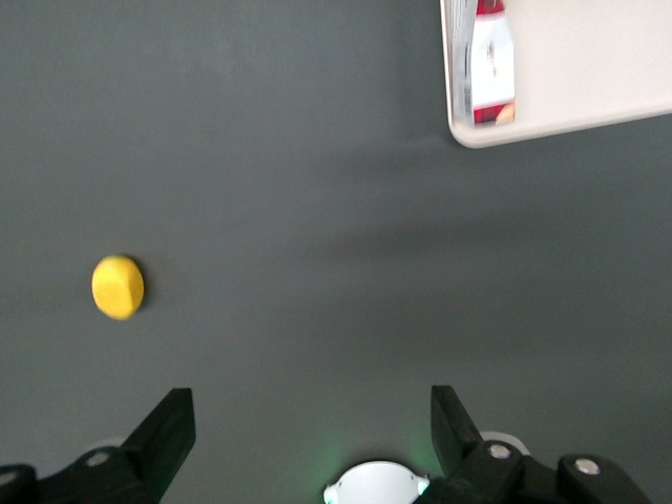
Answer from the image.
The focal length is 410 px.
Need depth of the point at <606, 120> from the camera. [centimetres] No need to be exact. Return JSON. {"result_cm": 47}
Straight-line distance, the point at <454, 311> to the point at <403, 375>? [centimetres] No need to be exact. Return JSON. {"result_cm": 13}
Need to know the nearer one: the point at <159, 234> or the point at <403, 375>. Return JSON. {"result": "point at <159, 234>"}
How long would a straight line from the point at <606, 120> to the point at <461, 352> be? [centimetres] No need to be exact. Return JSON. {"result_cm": 35}
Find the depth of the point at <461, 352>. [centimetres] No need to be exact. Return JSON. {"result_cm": 60}
